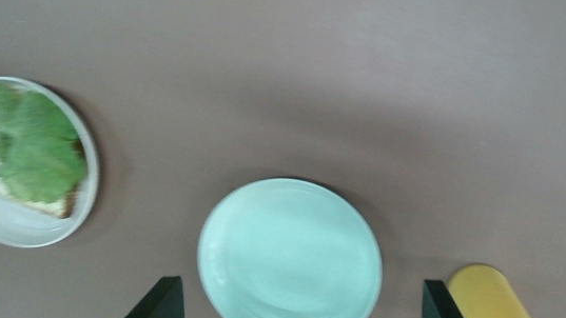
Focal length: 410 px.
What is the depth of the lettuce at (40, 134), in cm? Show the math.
Real span ≈ 12.6 cm
Endpoints: (40, 94), (40, 201)
Apparent span = 201 − 94 = 107 px
Depth = focal length × real span / apparent span = 410 × 12.6 / 107 = 48.3 cm
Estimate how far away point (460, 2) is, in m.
0.396
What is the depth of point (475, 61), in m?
0.403
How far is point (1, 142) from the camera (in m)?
0.455
